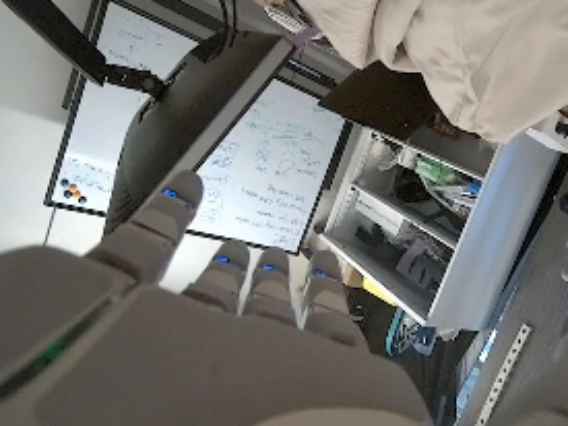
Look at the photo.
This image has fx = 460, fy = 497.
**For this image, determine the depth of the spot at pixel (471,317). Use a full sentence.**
The camera's distance to the spot at pixel (471,317) comes out to 6.5ft.

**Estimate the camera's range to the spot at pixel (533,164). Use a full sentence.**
The spot at pixel (533,164) lies at roughly 5.9ft from the camera.

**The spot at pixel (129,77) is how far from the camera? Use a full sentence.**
The depth at the spot at pixel (129,77) is 2.8ft.

